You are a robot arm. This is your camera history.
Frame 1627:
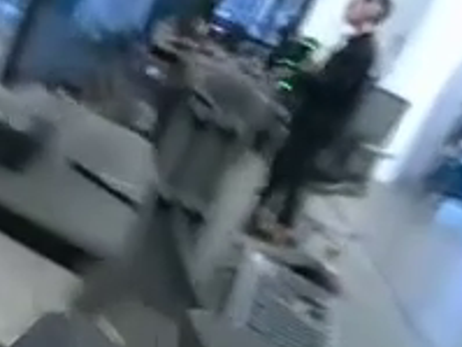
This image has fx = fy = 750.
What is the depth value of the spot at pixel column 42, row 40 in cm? 81.8 centimeters
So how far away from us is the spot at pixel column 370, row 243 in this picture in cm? 511.1 centimeters
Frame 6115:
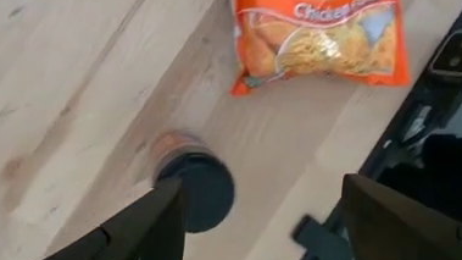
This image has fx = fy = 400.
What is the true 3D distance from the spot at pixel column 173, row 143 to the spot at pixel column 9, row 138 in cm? 12.3 centimeters
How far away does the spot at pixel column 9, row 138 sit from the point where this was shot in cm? 28.4 centimeters
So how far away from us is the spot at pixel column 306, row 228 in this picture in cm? 33.9 centimeters
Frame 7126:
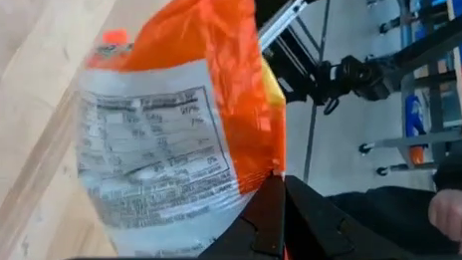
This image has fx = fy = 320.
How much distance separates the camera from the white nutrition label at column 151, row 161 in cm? 11.0 centimeters
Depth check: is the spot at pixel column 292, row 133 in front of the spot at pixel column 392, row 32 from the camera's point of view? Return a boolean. True
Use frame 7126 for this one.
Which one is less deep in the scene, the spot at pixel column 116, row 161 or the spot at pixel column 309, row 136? The spot at pixel column 116, row 161
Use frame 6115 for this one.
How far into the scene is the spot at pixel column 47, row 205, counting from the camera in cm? 29.6 centimeters
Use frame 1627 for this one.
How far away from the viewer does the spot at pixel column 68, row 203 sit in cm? 91.4 centimeters
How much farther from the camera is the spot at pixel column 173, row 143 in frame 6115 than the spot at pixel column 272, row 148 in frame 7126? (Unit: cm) 17.0 centimeters
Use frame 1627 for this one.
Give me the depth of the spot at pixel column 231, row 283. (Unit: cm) 105.5 centimeters
